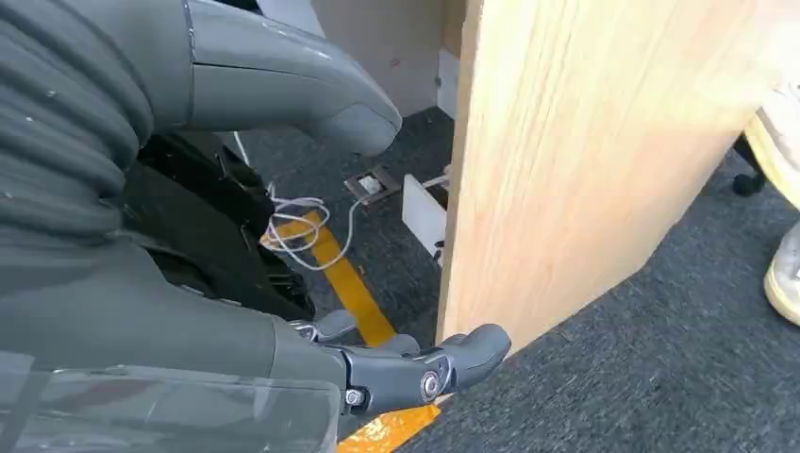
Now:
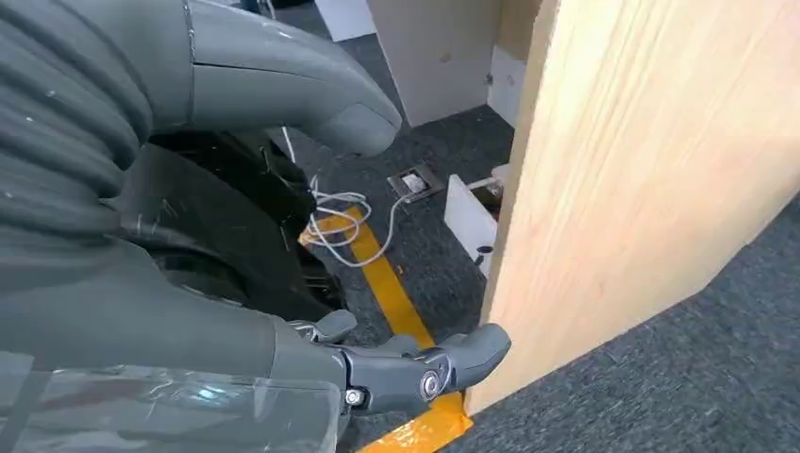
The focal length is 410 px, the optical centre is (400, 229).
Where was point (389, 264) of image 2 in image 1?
[350, 265]
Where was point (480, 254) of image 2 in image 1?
[437, 249]
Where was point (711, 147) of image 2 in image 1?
[631, 135]
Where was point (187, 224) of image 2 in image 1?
[150, 226]
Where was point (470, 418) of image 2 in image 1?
[437, 406]
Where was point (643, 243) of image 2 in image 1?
[582, 226]
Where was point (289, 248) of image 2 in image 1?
[251, 249]
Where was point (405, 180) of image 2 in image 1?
[361, 183]
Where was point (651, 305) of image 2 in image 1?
[597, 285]
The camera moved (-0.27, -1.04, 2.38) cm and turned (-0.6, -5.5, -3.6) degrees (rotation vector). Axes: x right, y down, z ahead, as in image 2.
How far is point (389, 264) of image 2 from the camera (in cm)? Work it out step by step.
In image 1: (350, 265)
Lens distortion: small
Corrected for the turn = (350, 265) rotated by (0.6, 5.5, 3.6) degrees = (388, 258)
Parallax in y = 258 − 264 = -6 px, too small to triangulate
Depth by eye ≈ 93.7 cm
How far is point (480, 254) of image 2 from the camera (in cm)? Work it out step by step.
In image 1: (437, 249)
Lens distortion: small
Corrected for the turn = (437, 249) rotated by (0.6, 5.5, 3.6) degrees = (476, 248)
Parallax in y = 248 − 254 = -6 px, too small to triangulate
Depth by eye ≈ 89.0 cm
